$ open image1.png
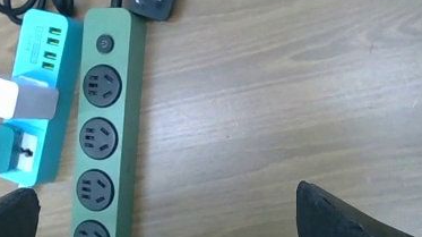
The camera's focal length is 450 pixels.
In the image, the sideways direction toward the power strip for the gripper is left.
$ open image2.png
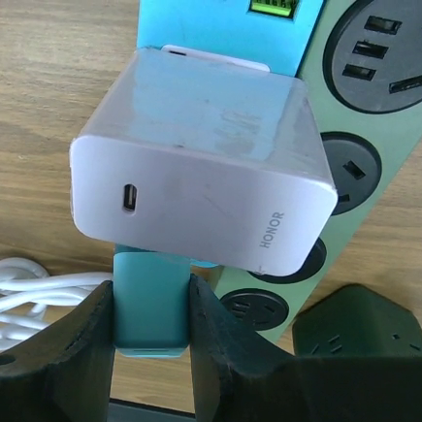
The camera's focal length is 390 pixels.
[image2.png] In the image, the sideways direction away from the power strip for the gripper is left.
